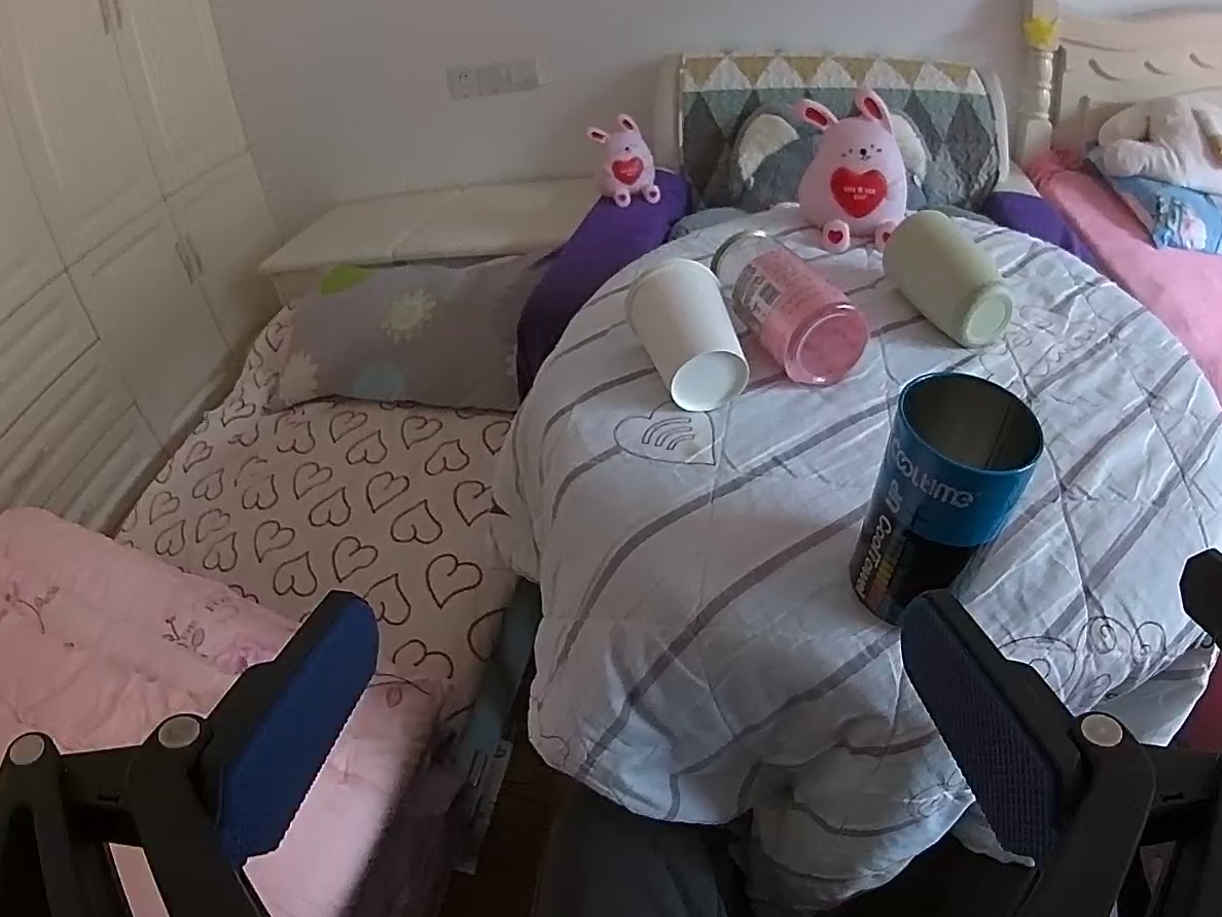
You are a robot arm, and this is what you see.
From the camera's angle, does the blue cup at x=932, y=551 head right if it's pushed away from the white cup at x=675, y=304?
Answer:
yes
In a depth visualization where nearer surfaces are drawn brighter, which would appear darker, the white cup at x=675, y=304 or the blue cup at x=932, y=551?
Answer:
the white cup
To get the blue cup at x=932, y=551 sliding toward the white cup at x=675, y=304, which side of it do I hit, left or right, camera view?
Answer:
right
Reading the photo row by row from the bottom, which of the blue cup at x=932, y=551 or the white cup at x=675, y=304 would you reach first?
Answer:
the blue cup
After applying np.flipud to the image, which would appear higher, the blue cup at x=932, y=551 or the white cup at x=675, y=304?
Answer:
the blue cup
